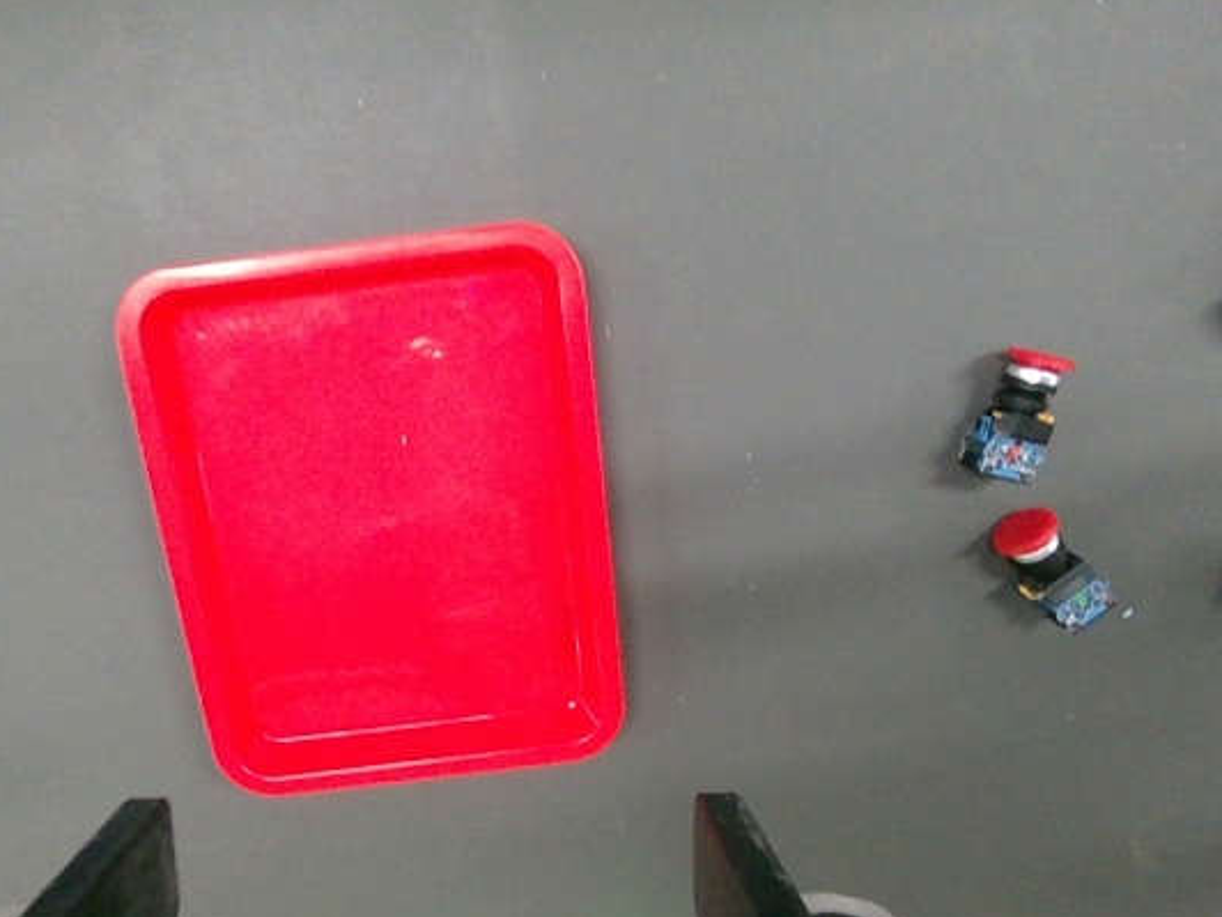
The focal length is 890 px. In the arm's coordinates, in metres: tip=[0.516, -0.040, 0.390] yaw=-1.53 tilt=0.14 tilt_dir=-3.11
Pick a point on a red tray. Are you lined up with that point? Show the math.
Red tray: pixel (366, 417)
Where the gripper would land: (477, 472)
Gap right in the picture ≈ -0.067 m
Gap up in the picture ≈ 0.036 m
Picture right, in the arm's axes = (cos(yaw), sin(yaw)) = (cos(-1.53), sin(-1.53)) = (0.041, -0.999)
Picture up, in the arm's axes = (-sin(yaw), cos(yaw)) = (0.999, 0.041)
Move = gap right × picture right + gap up × picture up = -0.067 × (0.041, -0.999) + 0.036 × (0.999, 0.041) = (0.033, 0.068) m
Goal = tip + move = (0.516, -0.040) + (0.033, 0.068) = (0.549, 0.028) m
Distance to move = √(0.033² + 0.068²) = 0.076 m
Lined up (within 0.02 m)? 0.076 ≥ 0.02, so no
